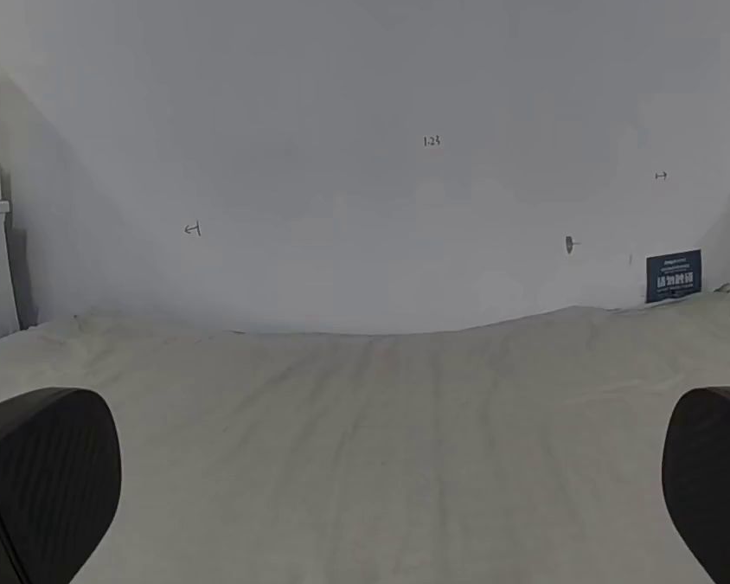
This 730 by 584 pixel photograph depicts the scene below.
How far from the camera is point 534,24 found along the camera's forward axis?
1.04 m

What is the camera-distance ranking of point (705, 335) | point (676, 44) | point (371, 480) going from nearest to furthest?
point (371, 480) < point (705, 335) < point (676, 44)

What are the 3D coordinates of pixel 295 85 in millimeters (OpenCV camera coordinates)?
(-180, -509, 1139)

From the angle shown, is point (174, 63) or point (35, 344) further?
point (174, 63)

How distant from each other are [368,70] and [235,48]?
1.179 ft

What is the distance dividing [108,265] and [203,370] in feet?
1.88

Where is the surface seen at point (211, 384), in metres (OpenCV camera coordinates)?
(-0.295, 0.191, 0.936)

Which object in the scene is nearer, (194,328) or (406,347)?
(406,347)

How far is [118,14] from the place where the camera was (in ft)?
3.71

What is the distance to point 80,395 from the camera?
8.0cm

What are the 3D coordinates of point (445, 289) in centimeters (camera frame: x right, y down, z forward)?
(20.0, -0.3, 123.3)

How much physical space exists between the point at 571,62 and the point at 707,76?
0.42m

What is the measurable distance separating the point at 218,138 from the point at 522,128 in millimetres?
783

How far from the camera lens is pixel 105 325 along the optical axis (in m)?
1.23

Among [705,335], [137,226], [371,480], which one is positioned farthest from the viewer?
[137,226]

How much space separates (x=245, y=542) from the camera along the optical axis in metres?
0.52

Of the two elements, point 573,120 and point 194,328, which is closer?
point 573,120

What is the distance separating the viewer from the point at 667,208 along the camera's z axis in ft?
3.70

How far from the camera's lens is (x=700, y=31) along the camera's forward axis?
985 millimetres

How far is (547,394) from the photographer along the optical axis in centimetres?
80.8

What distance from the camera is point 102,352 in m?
1.05

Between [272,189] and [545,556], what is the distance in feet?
3.34

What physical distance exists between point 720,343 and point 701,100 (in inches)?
26.81
